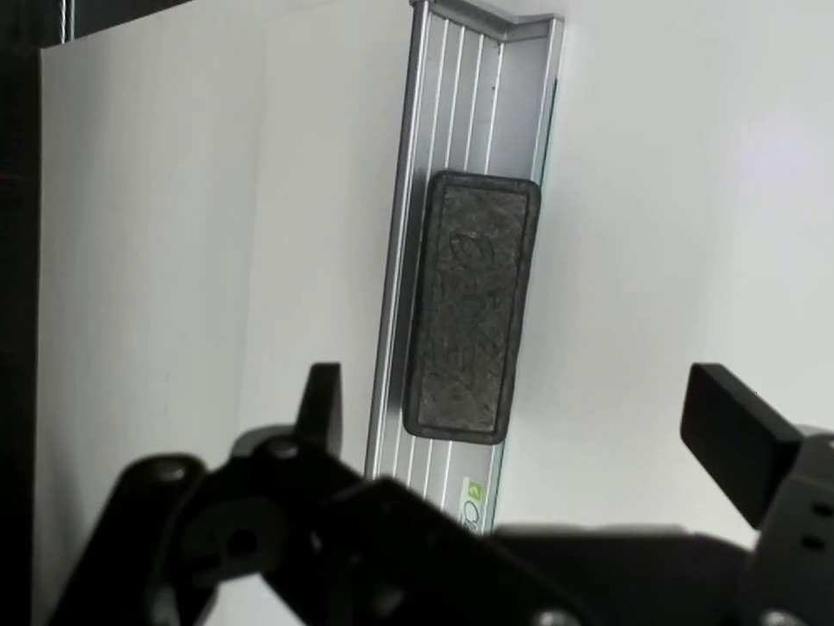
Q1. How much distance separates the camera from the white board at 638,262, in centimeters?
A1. 31.4 cm

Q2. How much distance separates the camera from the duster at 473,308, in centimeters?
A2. 31.5 cm

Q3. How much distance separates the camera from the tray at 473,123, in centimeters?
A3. 33.5 cm

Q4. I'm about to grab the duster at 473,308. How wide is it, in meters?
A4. 0.055 m

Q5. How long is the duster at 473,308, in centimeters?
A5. 13.3 cm

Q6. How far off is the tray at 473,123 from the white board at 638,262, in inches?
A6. 4.4 in

